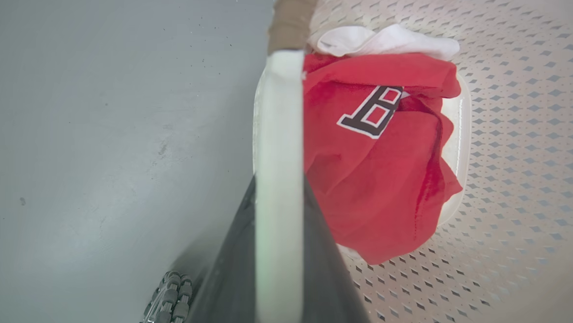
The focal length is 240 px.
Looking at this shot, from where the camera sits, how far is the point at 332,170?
0.621ft

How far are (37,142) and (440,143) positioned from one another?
59.5 centimetres

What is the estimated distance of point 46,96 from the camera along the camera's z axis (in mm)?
377

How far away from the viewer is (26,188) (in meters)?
0.39

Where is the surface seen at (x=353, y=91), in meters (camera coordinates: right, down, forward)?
(0.058, -0.061, 0.206)

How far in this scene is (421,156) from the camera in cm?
22.3

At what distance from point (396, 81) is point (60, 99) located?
19.95 inches

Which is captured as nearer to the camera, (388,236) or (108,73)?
(388,236)

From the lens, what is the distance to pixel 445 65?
21.0 centimetres

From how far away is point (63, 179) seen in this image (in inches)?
15.92

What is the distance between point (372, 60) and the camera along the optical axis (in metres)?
0.21

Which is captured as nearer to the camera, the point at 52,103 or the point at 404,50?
the point at 404,50

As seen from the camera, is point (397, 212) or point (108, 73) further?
point (108, 73)

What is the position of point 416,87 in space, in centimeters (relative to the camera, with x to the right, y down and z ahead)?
(11.8, -6.7, 21.5)

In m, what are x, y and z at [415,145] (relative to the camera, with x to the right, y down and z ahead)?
(0.118, -0.015, 0.219)

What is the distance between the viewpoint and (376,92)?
20.7 cm

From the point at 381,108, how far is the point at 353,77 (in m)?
0.04

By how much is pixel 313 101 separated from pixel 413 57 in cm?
10.4

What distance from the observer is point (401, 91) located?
0.21m

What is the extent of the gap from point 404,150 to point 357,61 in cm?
9.0

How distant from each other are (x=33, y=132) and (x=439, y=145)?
0.60 m
